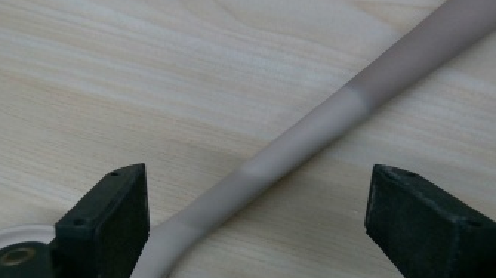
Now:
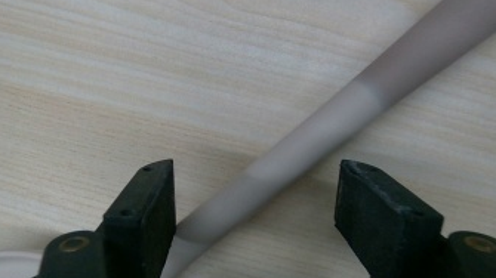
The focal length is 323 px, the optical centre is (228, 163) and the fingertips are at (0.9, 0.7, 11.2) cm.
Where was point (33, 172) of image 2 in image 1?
[60, 159]
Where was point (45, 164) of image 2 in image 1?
[71, 153]
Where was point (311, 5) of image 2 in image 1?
[311, 23]
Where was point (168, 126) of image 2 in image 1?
[182, 123]
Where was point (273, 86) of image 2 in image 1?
[275, 91]
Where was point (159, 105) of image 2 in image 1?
[175, 104]
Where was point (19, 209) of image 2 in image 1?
[47, 192]
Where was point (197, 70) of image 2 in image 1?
[210, 75]
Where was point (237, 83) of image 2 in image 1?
[244, 88]
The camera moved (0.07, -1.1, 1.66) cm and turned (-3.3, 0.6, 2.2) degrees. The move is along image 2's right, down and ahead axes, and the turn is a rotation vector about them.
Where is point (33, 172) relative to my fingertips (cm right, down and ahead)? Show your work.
In image 1: (60, 159)
Lens distortion: small
Corrected for the turn = (60, 159) rotated by (3.3, -0.6, -2.2) degrees = (55, 147)
Shift in y = 147 - 172 = -25 px
Pixels from centre = 147 - 163 = -16 px
Depth = (focal length × move down - pixels from centre × move ahead) / shift = (323 × (-1.1) - (-16) × 1.66) / (-25) = (-355.3 - (-26.56)) / (-25) = -328.74 / (-25) = 13.1 cm
Right of the camera = (x - centre x) × depth / focal length = (33 - 228) × 13.1 / 323 = -7.9 cm
Down from the camera = (y - centre y) × depth / focal length = (172 - 163) × 13.1 / 323 = 0.4 cm
From the fingertips = (right, down, depth) - fingertips = (-7.9, 0.4, 13.1) - (0.9, 0.7, 11.2) = (-8.8, -0.3, 1.9) cm
If I closed now, would that point be between the fingertips? no
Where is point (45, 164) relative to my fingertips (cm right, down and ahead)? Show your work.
In image 1: (71, 153)
Lens distortion: small
Corrected for the turn = (71, 153) rotated by (3.3, -0.6, -2.2) degrees = (66, 140)
Shift in y = 140 - 164 = -24 px
Pixels from centre = 140 - 163 = -23 px
Depth = (focal length × move down - pixels from centre × move ahead) / shift = (323 × (-1.1) - (-23) × 1.66) / (-24) = (-355.3 - (-38.18)) / (-24) = -317.12 / (-24) = 13.2 cm
Right of the camera = (x - centre x) × depth / focal length = (45 - 228) × 13.2 / 323 = -7.5 cm
Down from the camera = (y - centre y) × depth / focal length = (164 - 163) × 13.2 / 323 = 0.0 cm
From the fingertips = (right, down, depth) - fingertips = (-7.5, 0.0, 13.2) - (0.9, 0.7, 11.2) = (-8.4, -0.7, 2.0) cm
If I closed now, would that point be between the fingertips? no
